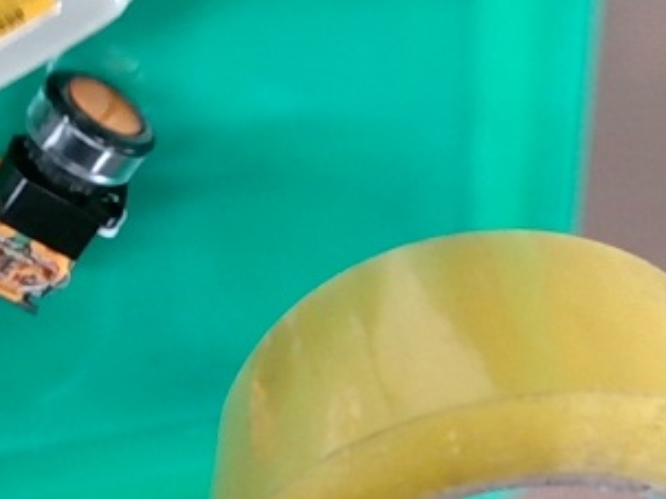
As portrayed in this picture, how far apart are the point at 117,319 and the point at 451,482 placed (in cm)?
20.4

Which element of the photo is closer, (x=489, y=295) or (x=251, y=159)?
(x=489, y=295)

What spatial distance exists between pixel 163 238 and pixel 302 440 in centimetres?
17.3

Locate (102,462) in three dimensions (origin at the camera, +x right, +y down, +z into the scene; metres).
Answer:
(-0.092, 0.085, 0.333)

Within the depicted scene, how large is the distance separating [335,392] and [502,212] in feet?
0.598

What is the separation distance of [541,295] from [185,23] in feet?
0.510

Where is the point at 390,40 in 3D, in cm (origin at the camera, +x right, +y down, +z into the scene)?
(1.7, -6.3, 26.0)

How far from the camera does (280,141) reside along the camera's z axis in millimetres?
272

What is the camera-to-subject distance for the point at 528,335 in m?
0.121

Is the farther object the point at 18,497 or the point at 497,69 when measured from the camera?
the point at 18,497

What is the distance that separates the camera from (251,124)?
10.50 inches

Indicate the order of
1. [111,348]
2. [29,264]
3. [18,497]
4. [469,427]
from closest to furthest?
[469,427], [29,264], [111,348], [18,497]

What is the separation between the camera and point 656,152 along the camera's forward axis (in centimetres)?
30.1

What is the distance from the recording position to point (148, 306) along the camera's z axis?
0.297 m

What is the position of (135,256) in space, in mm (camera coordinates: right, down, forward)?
(-67, 2, 285)

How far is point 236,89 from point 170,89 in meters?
0.020

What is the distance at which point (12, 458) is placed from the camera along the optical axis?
32.6cm

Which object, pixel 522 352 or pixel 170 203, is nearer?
pixel 522 352

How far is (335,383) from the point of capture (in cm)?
12.6

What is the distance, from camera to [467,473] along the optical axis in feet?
0.378

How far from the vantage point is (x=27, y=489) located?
0.332 meters

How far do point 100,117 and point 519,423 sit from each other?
163 mm

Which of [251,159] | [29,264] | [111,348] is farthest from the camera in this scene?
[111,348]
